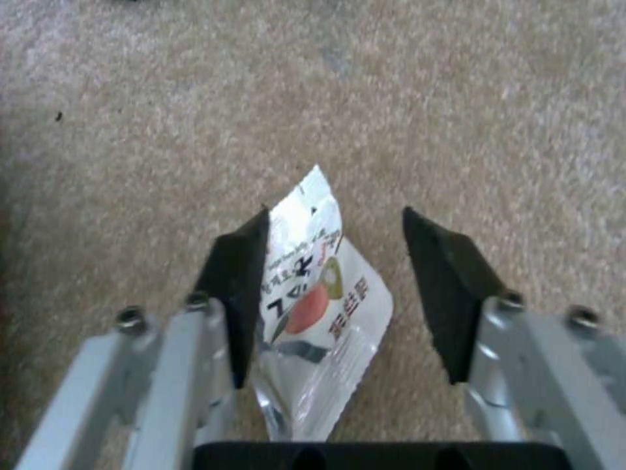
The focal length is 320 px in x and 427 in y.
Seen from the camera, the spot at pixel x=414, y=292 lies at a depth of 0.142 m.
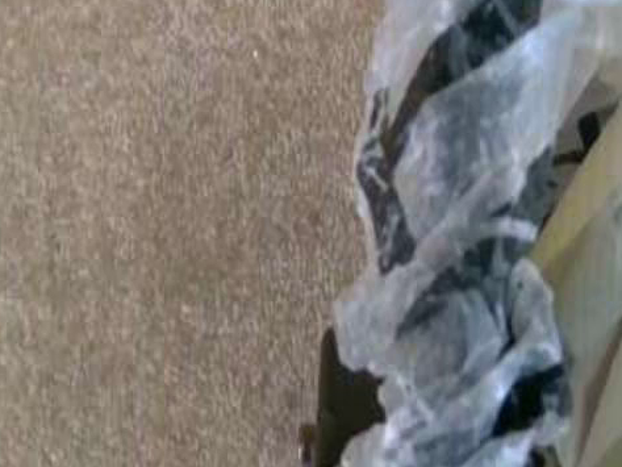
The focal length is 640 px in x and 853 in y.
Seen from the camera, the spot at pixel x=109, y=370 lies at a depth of 0.319 m.
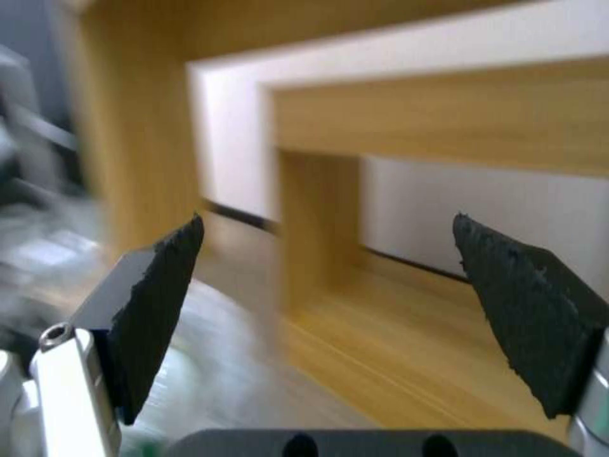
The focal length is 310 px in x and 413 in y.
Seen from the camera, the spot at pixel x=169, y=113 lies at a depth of 0.986 m.
